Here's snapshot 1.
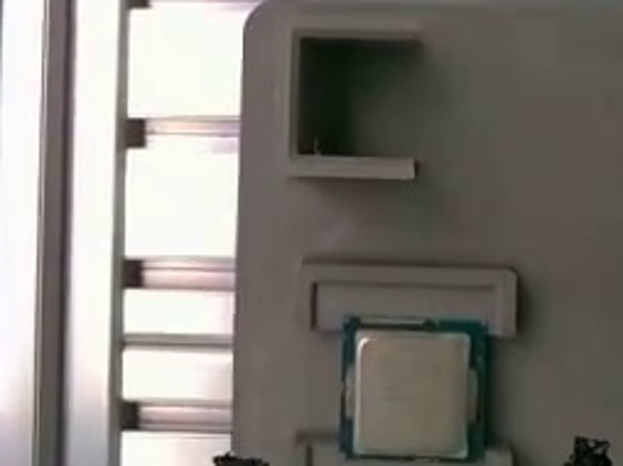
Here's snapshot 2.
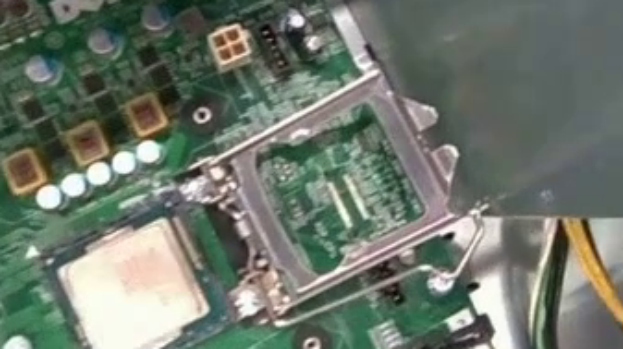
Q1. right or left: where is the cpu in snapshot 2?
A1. Left.

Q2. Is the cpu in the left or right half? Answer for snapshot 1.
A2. Right.

